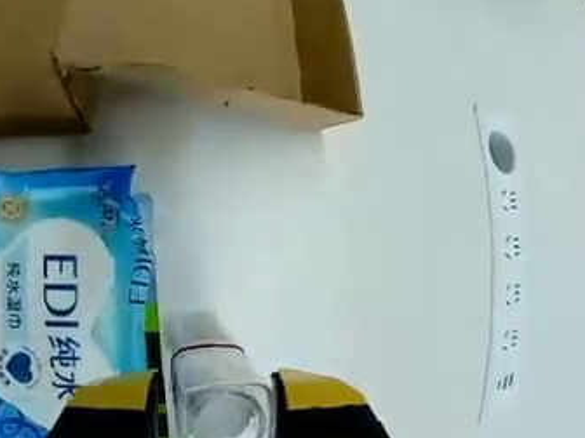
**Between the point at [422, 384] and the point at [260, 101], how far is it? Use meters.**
0.232 m.

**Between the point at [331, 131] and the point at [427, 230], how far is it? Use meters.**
0.102 m.

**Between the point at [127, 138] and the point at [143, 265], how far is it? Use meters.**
0.084 m.

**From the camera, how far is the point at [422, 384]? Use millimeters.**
251 mm.

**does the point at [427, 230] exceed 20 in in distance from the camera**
No.

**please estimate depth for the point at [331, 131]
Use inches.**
9.6 in.

